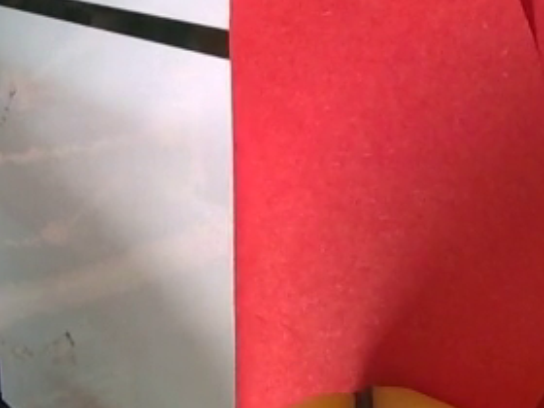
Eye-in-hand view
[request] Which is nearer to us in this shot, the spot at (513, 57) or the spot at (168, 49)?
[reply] spot at (513, 57)
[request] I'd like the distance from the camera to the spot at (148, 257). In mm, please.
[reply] 131
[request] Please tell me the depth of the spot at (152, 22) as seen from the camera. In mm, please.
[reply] 115
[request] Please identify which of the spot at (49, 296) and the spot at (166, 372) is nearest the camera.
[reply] spot at (166, 372)
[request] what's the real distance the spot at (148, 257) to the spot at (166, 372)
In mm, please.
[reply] 20
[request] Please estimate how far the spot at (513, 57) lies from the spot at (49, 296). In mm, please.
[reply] 119
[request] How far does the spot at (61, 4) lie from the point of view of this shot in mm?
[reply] 135
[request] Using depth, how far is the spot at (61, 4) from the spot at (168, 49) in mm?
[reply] 32
